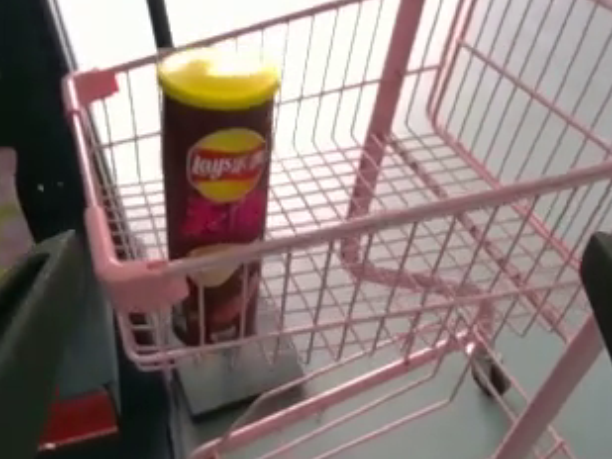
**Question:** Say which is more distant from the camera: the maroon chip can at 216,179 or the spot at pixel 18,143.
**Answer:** the spot at pixel 18,143

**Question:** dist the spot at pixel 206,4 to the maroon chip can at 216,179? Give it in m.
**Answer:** 2.598 m

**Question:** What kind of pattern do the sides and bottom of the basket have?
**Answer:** They are made of thin pink wires that form an open grid.

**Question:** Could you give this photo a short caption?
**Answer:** Lay's can in a pink shopping cart

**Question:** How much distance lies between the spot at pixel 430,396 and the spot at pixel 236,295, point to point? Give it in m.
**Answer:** 0.883 m

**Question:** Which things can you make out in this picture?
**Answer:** I can see a dark Lay's chip can with a yellow lid, a pink wire shopping cart, and dark gripper fingers at the edges.

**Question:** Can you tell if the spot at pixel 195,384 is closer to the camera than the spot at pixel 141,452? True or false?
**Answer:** false

